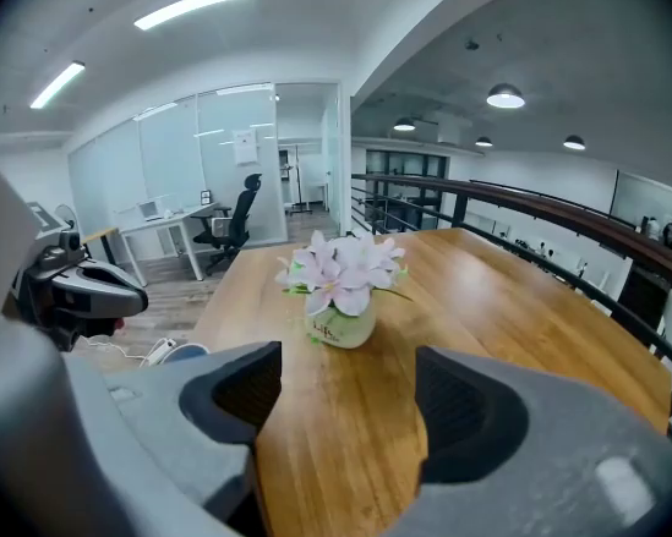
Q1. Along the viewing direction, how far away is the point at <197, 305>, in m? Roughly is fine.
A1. Depth: 1.56 m.

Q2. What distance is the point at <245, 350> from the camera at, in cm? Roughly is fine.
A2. About 8 cm from the camera.

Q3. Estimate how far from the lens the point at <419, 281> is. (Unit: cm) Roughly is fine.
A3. 45 cm or so.

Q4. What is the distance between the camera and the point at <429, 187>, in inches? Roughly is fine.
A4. The point at <429, 187> sits about 45 in away.

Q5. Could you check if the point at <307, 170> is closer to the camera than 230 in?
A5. Yes

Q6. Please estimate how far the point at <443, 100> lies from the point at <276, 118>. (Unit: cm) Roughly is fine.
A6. Roughly 424 cm.

